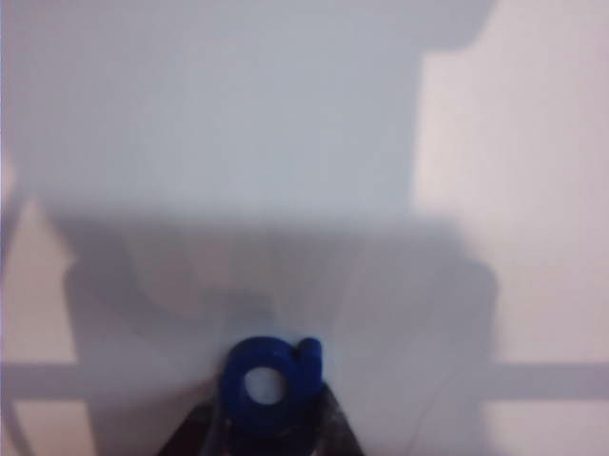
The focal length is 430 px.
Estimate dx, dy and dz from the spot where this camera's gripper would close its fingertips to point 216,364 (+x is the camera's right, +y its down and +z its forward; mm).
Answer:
(-12, -6, 2)

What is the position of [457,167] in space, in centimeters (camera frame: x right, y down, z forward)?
(2.9, -1.1, 8.4)

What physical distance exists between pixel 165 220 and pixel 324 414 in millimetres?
50

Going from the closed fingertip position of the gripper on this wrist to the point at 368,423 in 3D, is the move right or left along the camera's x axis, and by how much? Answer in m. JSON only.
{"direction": "right", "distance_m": 0.023}

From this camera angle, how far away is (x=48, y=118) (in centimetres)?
8.0

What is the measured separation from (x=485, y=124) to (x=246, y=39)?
0.047 m

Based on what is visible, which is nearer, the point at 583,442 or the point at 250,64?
the point at 250,64

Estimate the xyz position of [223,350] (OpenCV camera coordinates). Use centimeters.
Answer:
(-1.9, 2.8, 9.7)

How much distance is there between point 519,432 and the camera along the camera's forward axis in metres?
0.106

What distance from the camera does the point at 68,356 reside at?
97 millimetres

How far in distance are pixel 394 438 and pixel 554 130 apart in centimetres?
7.8

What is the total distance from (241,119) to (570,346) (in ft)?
0.286

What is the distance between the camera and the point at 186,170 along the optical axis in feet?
0.275

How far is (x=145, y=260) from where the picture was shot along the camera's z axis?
0.089 metres

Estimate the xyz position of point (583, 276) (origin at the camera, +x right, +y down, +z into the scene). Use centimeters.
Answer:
(5.8, 1.1, 9.2)

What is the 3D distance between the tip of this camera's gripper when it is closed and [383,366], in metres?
0.026

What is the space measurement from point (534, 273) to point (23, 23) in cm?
10.9

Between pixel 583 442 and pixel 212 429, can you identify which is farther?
pixel 583 442

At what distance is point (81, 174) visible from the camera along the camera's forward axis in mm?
84

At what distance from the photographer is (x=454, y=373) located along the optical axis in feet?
0.328

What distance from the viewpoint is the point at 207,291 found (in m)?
0.092

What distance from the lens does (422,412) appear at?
0.103 metres

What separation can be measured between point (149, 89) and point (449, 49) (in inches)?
2.14
